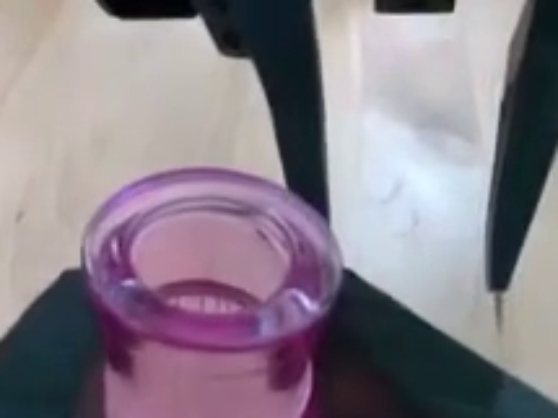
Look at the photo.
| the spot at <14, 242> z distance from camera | 27.1 centimeters |
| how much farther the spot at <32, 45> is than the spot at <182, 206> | 26.3 centimeters |
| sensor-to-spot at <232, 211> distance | 10.2 centimeters |
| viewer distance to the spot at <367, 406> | 8.5 centimeters |
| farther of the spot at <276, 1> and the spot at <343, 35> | the spot at <343, 35> |
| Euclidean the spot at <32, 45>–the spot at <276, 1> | 19.4 centimeters |
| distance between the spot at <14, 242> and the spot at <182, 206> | 18.6 centimeters |
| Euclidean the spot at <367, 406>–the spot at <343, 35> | 32.8 centimeters |
